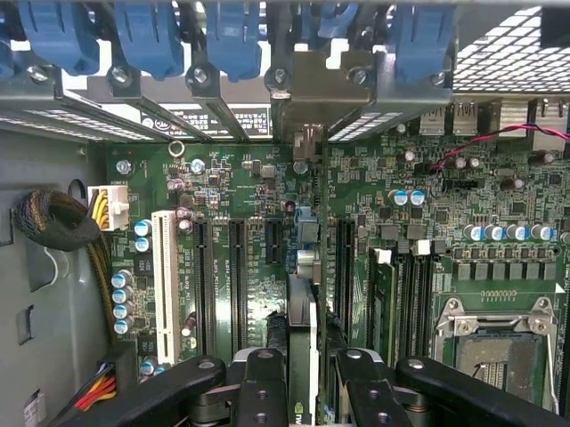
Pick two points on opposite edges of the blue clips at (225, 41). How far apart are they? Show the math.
Actual span ≈ 1.1 cm
Edge pixels: (206, 42), (257, 41)
Apparent span = √((257 - 206)² + (42 - 41)²) = 51 px
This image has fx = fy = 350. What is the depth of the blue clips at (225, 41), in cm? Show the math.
Depth = focal length · actual span / apparent span = 350 · 1.1 / 51 = 7.5 cm
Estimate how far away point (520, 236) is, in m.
0.201
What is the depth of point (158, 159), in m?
0.197
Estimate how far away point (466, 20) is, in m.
0.086
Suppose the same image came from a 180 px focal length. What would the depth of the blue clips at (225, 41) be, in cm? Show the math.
Depth = focal length · actual span / apparent span = 180 · 1.1 / 51 = 3.9 cm
